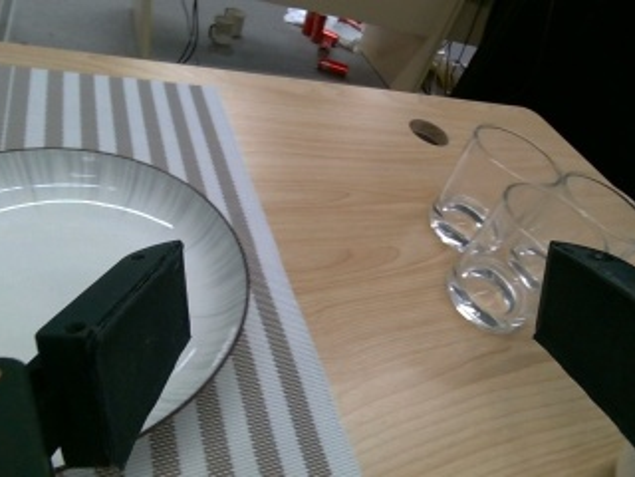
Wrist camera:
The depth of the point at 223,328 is 0.218 metres.
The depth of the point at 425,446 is 0.233 metres.
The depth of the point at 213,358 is 0.201 metres.
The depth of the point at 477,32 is 1.868 metres.
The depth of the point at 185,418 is 0.206 metres.
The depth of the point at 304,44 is 2.200 metres.
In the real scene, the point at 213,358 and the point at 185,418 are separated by 0.034 metres, point to point.
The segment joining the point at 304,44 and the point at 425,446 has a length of 2.260 metres.
